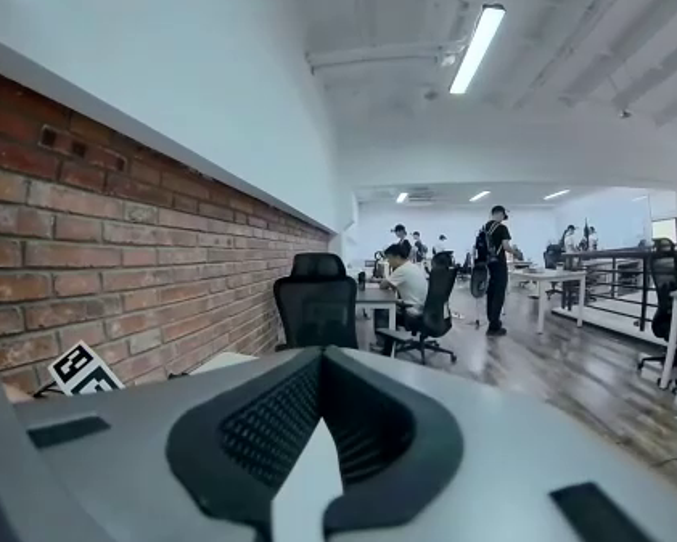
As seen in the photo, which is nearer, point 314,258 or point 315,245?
point 314,258

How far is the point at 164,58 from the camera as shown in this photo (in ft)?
1.123

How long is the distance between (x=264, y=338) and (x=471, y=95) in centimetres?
367.8

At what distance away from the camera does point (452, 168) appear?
287.6 centimetres

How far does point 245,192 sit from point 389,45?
1640 mm

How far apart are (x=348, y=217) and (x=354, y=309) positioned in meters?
2.171

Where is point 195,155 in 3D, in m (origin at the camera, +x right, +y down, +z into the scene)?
(-0.389, -0.300, 0.543)

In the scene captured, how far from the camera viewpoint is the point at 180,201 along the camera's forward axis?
66.1cm

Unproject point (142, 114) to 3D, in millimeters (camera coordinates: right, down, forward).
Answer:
(-403, -299, 341)

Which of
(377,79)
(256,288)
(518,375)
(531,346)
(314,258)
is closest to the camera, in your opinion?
(256,288)

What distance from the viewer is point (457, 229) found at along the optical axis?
4.281 metres

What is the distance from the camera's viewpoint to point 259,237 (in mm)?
1245

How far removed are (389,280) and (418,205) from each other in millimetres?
2475

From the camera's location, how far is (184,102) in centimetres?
44.3

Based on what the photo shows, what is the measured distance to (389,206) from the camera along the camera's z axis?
4.379 meters

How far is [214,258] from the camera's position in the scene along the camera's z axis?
2.855 feet

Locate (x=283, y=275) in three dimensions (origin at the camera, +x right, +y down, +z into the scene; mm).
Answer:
(-368, 38, 1629)

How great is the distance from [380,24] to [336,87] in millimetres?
891

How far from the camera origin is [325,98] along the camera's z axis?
222.9 centimetres

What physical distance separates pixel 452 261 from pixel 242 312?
2.019 m

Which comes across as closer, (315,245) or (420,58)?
(420,58)

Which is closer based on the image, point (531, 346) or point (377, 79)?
point (377, 79)

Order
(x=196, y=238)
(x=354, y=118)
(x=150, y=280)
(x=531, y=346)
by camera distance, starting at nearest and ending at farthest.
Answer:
(x=150, y=280) < (x=196, y=238) < (x=531, y=346) < (x=354, y=118)
